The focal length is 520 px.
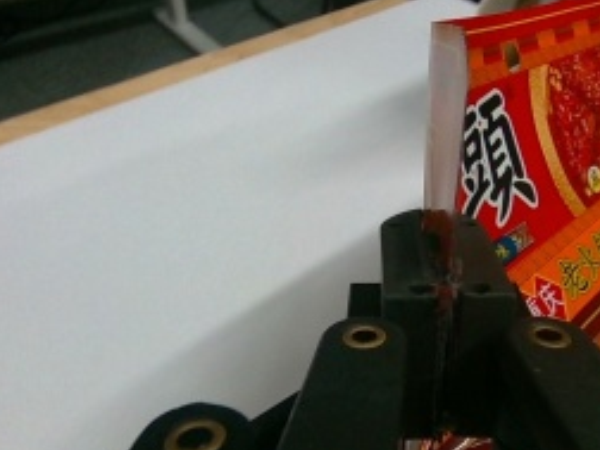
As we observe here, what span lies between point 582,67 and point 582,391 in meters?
0.125

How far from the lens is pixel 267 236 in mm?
296

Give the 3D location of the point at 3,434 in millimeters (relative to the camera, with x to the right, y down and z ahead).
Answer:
(-117, 84, 223)

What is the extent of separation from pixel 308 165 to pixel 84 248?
0.137 meters

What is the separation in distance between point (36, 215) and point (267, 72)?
197mm

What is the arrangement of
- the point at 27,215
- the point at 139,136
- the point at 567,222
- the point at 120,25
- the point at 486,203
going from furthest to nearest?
the point at 120,25 → the point at 139,136 → the point at 27,215 → the point at 567,222 → the point at 486,203

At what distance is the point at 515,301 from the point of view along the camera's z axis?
0.074 metres

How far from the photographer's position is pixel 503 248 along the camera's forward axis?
0.118 m

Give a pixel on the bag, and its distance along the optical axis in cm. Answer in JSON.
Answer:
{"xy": [575, 177], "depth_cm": 14.1}

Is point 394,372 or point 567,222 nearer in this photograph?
point 394,372

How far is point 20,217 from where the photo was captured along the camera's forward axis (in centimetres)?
30.8

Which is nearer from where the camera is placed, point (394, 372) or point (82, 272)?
point (394, 372)

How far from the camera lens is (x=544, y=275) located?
12.4 cm

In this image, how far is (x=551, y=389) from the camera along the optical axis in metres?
0.058

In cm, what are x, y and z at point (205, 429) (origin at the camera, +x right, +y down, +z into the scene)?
(-1.1, 2.4, 6.2)

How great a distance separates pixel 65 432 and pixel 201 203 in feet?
0.455

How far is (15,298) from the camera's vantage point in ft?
0.884

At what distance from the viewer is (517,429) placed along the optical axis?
7.0 centimetres
